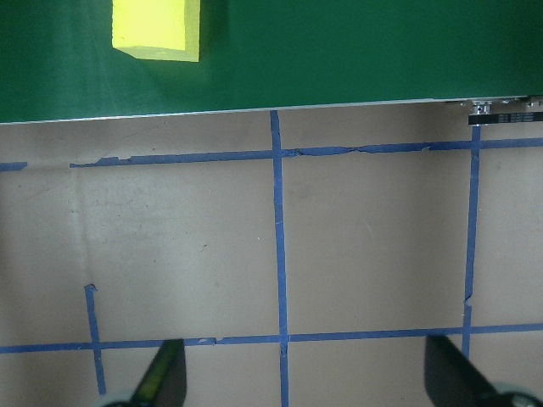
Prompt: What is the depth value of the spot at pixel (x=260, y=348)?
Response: 51.8 cm

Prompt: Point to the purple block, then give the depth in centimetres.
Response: no purple block in view

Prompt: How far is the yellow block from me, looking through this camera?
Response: 33.9 cm

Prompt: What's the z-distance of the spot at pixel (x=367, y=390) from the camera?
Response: 52.8 cm

